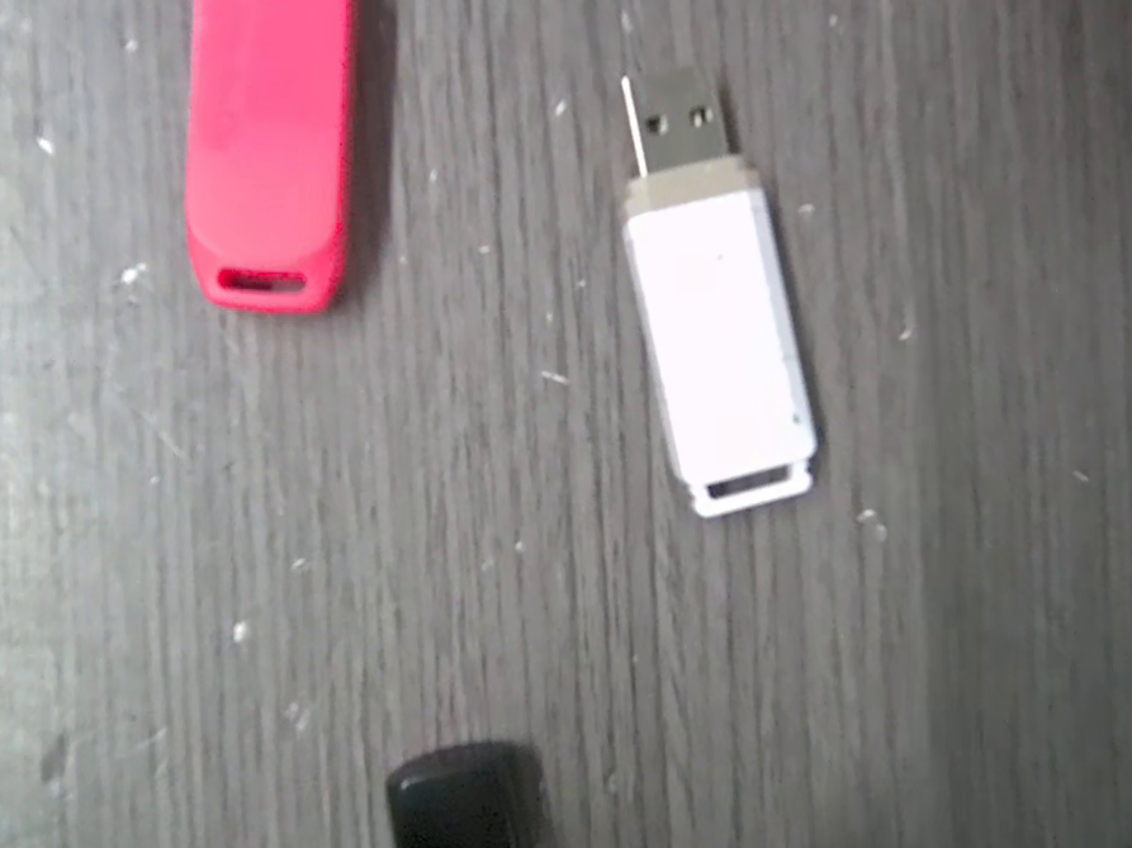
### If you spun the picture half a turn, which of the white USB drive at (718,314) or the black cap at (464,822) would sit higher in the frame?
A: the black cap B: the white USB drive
A

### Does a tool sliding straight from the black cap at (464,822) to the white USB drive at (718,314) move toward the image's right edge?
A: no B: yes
B

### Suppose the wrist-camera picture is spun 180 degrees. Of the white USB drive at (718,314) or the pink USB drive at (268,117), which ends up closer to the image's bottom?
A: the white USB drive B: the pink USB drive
B

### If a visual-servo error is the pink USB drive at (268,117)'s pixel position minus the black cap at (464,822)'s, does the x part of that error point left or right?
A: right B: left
B

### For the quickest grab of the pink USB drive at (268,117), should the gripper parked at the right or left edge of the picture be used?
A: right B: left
B

